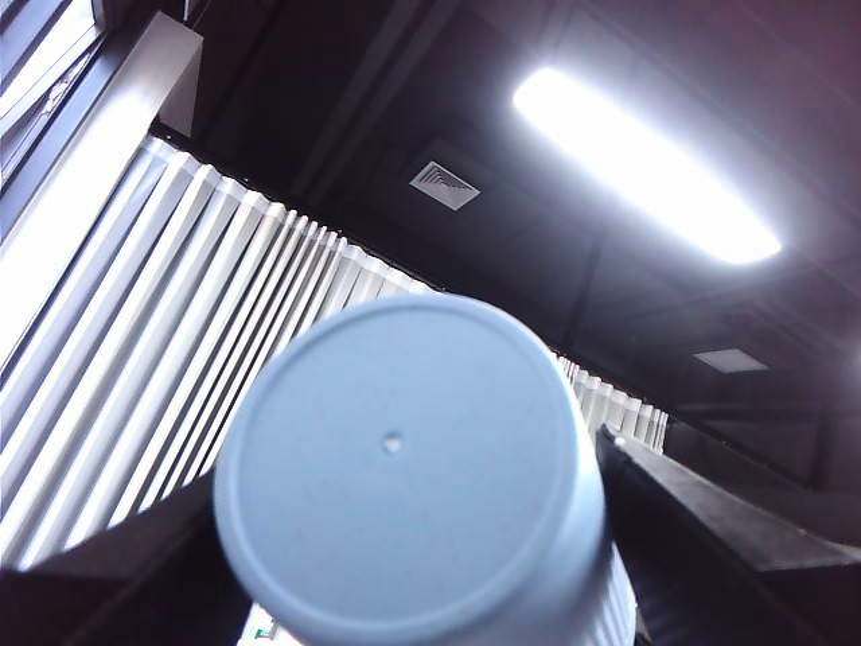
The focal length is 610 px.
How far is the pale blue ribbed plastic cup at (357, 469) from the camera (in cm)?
9.2
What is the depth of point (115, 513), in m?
2.463
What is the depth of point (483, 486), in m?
0.086
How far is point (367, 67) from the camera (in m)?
2.653
